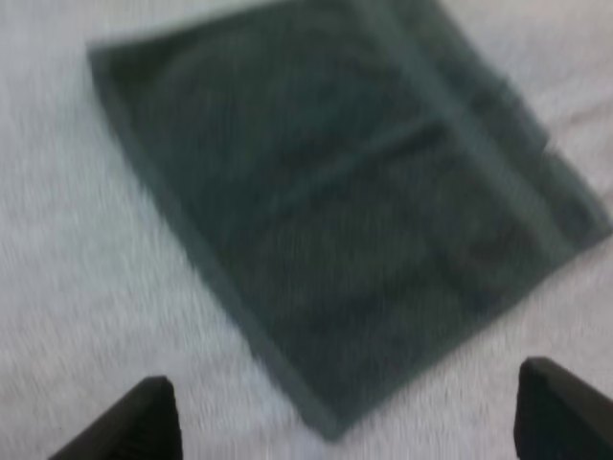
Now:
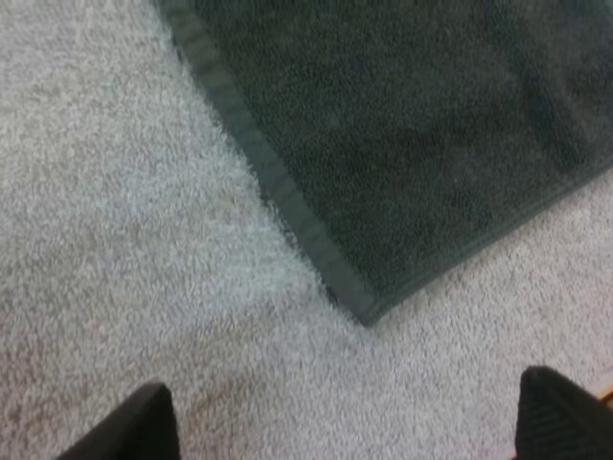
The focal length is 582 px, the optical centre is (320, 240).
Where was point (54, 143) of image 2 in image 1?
[112, 335]
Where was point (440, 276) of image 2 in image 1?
[388, 400]
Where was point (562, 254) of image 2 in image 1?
[485, 375]
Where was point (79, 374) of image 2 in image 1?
out of view
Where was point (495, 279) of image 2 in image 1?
[432, 399]
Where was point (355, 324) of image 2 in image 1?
[325, 443]
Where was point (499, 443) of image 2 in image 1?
out of view
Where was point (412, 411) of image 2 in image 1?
out of view
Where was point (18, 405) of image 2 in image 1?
out of view
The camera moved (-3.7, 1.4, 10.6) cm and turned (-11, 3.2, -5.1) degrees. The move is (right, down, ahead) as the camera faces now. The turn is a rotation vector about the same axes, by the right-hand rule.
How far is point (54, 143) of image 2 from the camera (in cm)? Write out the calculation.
In image 1: (112, 335)
Lens distortion: small
Corrected for the turn = (112, 335) rotated by (11, -3.2, 5.1) degrees = (74, 203)
Disparity in y = 203 - 143 = 60 px
Pixels from centre = 203 - 240 = -37 px
Depth = (focal length × move down - pixels from centre × move ahead) / disparity = (582 × 1.4 - (-37) × 10.6) / 60 = (814.8 - (-392.2)) / 60 = 1207 / 60 = 20.1 cm
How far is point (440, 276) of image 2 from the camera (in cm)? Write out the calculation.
In image 1: (388, 400)
Lens distortion: small
Corrected for the turn = (388, 400) rotated by (11, -3.2, 5.1) degrees = (344, 288)
Disparity in x = 344 - 440 = -96 px
Pixels from centre = 344 - 320 = 24 px
Depth = (focal length × move right - pixels from centre × move ahead) / disparity = (582 × (-3.7) - 24 × 10.6) / (-96) = (-2153.4 - 254.4) / (-96) = -2407.8 / (-96) = 25.1 cm
